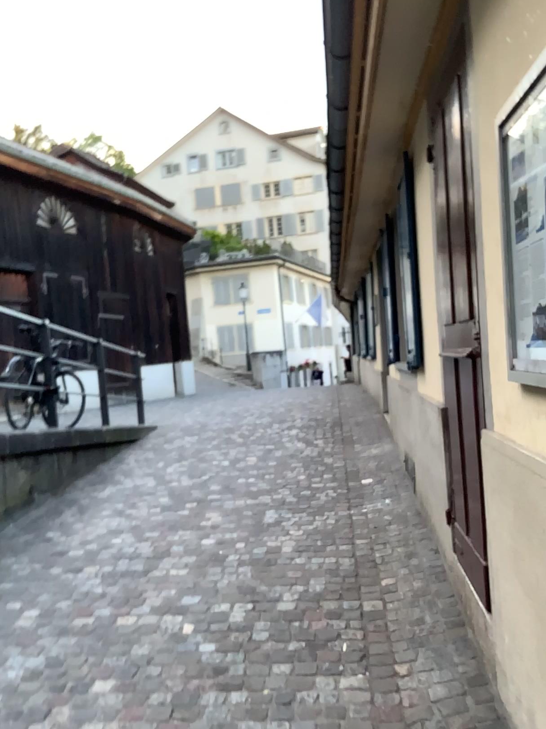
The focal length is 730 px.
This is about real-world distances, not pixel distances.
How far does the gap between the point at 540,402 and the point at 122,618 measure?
2.42 metres

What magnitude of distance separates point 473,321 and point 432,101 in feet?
3.13

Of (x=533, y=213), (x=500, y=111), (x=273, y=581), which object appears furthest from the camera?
(x=273, y=581)

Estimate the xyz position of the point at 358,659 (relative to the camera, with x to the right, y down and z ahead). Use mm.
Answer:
(346, 1193, 2921)

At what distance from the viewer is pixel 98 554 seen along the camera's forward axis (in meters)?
4.42

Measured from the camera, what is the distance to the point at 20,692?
112 inches

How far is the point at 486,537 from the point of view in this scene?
2.57m

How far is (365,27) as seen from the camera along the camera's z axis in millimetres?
2874

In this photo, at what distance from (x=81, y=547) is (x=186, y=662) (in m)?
1.79

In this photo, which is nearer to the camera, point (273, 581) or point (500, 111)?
point (500, 111)

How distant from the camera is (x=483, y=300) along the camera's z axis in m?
2.42

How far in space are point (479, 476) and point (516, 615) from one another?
80 cm

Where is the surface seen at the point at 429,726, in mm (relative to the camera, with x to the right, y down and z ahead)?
(524, 1215, 2415)

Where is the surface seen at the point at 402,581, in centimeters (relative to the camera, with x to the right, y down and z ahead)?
(66, 110, 367)

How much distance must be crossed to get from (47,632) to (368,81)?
2979 millimetres

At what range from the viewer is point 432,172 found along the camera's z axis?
10.6 feet

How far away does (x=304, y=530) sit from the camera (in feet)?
15.4

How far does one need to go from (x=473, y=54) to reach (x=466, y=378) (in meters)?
1.39

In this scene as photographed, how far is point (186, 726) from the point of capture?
2.54 metres

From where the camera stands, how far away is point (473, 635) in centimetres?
294

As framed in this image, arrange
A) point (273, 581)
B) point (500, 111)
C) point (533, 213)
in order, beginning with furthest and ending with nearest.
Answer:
point (273, 581) > point (500, 111) > point (533, 213)

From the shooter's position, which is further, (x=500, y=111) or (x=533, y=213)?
(x=500, y=111)
